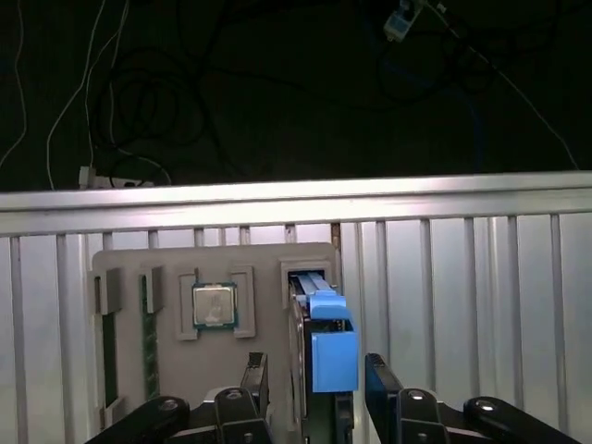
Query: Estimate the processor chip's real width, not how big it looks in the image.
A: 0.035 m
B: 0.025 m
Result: A
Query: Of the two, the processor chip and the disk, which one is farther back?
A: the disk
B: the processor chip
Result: B
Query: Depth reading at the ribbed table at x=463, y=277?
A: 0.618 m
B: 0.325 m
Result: B
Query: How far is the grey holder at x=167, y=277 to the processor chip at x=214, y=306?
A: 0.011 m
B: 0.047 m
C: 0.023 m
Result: B
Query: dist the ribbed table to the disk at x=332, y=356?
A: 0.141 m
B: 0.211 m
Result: B
